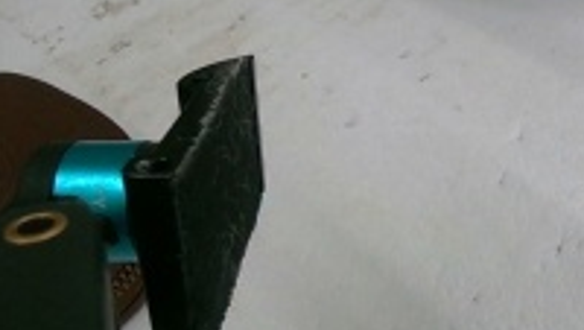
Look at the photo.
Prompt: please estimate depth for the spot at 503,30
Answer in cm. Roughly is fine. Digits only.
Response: 23

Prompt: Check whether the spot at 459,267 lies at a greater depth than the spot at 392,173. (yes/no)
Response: No

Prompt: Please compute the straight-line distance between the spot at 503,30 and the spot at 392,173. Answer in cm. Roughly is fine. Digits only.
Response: 8

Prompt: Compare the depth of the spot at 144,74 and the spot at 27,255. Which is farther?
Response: spot at 144,74

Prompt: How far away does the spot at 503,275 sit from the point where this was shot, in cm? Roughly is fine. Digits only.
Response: 17

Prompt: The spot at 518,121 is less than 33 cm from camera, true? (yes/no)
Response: Yes

